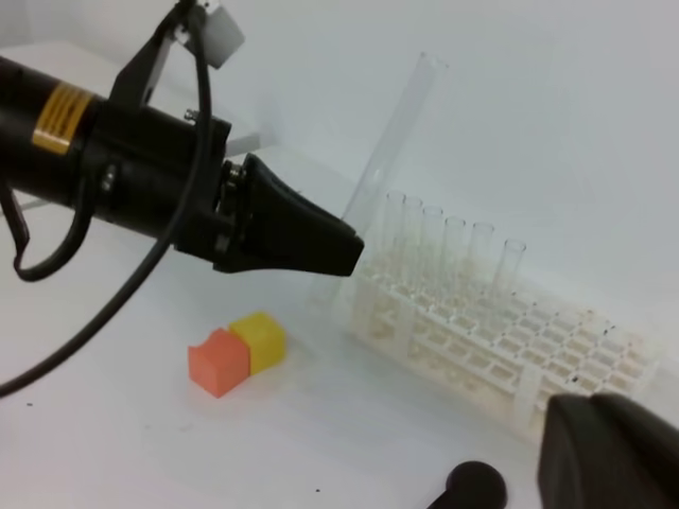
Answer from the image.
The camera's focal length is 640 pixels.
[INFO] the spot at pixel (418, 463) / the orange block at pixel (218, 362) distance: 17.6 centimeters
[INFO] the spot at pixel (189, 77) / the yellow block at pixel (262, 337) distance: 70.9 centimeters
[INFO] the spot at pixel (328, 107) / the spot at pixel (48, 71) distance: 59.1 centimeters
